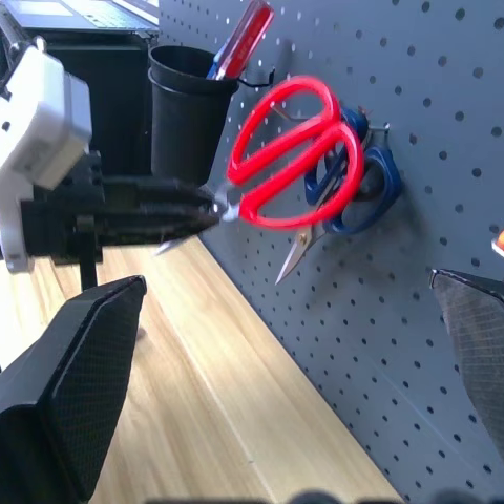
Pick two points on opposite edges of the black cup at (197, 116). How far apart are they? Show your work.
Physical span ≈ 6.4 cm
Endpoints: (152, 116), (225, 116)
Apparent span = 225 - 152 = 73 px
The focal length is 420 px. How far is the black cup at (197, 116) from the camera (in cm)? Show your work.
Distance = focal length · physical span / apparent span = 420 · 6.4 / 73 = 36.8 cm
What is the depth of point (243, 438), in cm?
36.9
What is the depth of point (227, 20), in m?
0.42
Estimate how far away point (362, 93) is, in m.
0.28
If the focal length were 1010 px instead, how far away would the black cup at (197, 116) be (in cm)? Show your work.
Distance = focal length · physical span / apparent span = 1010 · 6.4 / 73 = 88.5 cm
